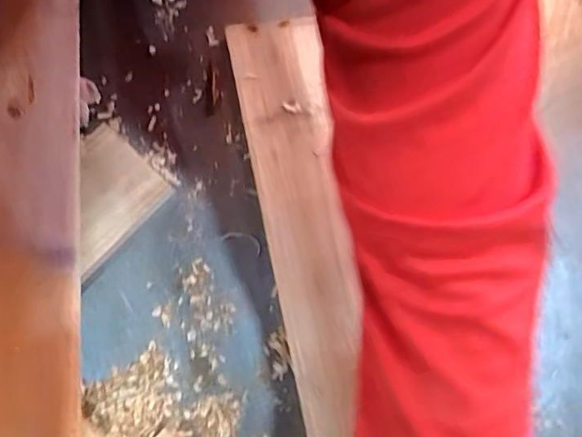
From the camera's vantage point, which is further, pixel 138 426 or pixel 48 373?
pixel 138 426

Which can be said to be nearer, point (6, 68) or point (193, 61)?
point (6, 68)

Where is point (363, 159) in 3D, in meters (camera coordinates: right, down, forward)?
(0.029, -0.024, 0.202)

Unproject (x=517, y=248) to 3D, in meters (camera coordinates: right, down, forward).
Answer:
(0.090, 0.012, 0.200)

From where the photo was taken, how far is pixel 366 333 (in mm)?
237

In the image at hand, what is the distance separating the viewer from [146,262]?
1.286ft

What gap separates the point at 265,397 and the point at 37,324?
0.18 m

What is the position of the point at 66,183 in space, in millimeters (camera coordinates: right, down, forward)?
(-144, -23, 315)

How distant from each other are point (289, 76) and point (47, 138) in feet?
0.65

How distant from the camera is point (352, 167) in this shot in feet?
0.68

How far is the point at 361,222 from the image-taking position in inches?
8.35

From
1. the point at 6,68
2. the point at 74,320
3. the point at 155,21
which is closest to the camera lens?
the point at 74,320

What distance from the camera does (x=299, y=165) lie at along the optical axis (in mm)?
400

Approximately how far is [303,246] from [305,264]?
1.4 centimetres

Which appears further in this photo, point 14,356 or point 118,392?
point 118,392

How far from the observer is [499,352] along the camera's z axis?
0.20 meters

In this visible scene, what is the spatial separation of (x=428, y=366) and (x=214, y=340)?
0.21 meters

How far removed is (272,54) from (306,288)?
0.656ft

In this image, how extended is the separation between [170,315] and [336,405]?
142mm

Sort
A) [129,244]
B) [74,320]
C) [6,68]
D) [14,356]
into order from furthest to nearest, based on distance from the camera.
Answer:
[129,244], [6,68], [74,320], [14,356]

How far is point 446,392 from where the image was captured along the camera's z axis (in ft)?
0.67

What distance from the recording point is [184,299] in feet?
1.26

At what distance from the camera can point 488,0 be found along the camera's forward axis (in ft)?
0.57
